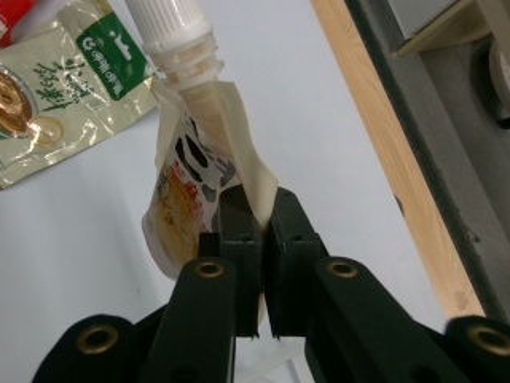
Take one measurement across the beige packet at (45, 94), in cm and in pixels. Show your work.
Real size ≈ 11.1 cm
Opposite edges: (20, 42), (73, 153)
Size in pixels = √((73 - 20)² + (153 - 42)²) = 123 px
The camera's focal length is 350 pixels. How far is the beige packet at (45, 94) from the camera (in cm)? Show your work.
Distance = focal length · real size / size in pixels = 350 · 11.1 / 123 = 31.6 cm
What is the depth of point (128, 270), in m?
0.305
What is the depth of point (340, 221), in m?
0.397
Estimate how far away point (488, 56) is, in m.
1.556
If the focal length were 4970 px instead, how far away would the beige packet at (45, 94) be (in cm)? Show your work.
Distance = focal length · real size / size in pixels = 4970 · 11.1 / 123 = 448.5 cm
